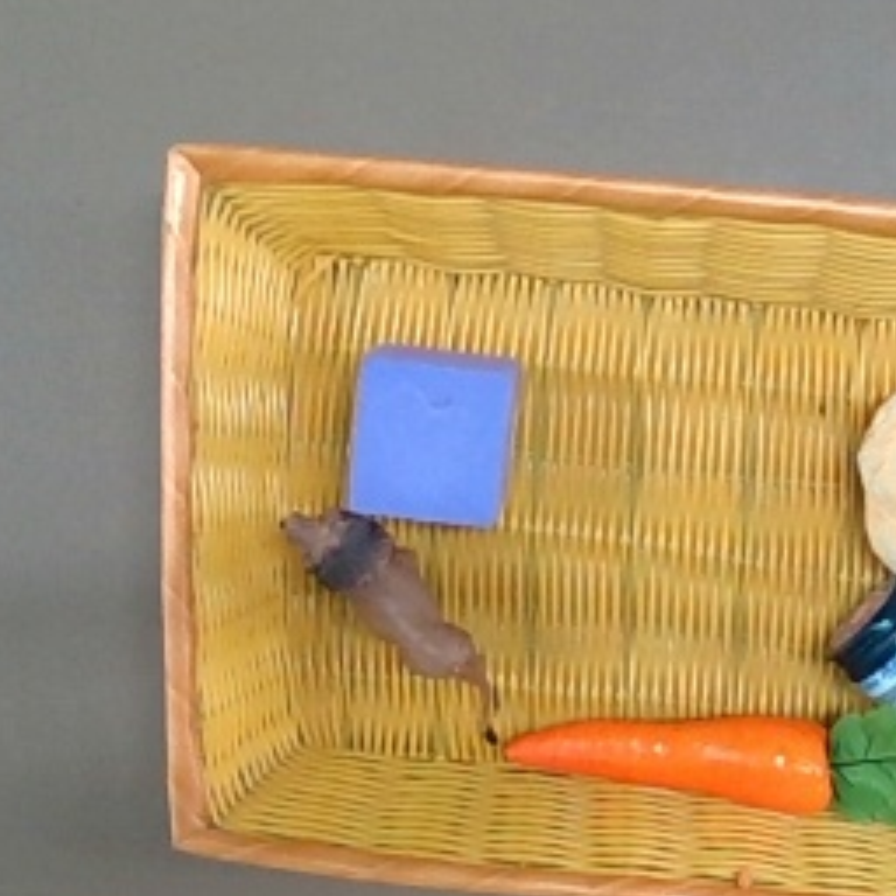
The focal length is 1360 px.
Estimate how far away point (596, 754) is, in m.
0.586
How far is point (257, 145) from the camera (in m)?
0.569
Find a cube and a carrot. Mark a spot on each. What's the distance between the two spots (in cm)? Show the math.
Cube: pixel (432, 449), depth ≈ 52.1 cm
Carrot: pixel (750, 761), depth ≈ 57.8 cm
Gap in the image plane ≈ 17.8 cm
Depth gap = 57.8 - 52.1 = 5.7 cm
Total distance = √(gap in the image plane² + depth gap²) = √(17.8² + 5.7²) = 18.7 cm
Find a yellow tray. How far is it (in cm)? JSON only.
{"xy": [712, 341], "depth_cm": 57.5}
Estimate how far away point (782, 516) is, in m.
0.585
